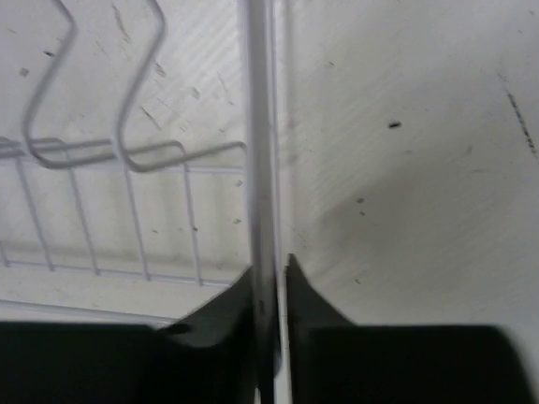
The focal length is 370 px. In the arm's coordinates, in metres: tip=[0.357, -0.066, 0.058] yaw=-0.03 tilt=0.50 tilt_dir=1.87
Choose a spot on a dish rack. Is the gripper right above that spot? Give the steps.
Dish rack: pixel (53, 153)
Where the gripper would land: (296, 217)
Error right in the picture ~ -0.138 m
Error up in the picture ~ 0.027 m
Picture right, in the arm's axes = (cos(yaw), sin(yaw)) = (cos(-0.03), sin(-0.03)) = (1.000, -0.030)
Picture up, in the arm's axes = (-sin(yaw), cos(yaw)) = (0.030, 1.000)
Move = error right * picture right + error up * picture up = -0.138 * (1.000, -0.030) + 0.027 * (0.030, 1.000) = (-0.137, 0.031) m
New position = tip + move = (0.357, -0.066) + (-0.137, 0.031) = (0.220, -0.035) m
Distance to move = sqrt((-0.137)**2 + 0.031**2) = 0.140 m
Lined up (within 0.02 m)? 0.140 >= 0.02, so no
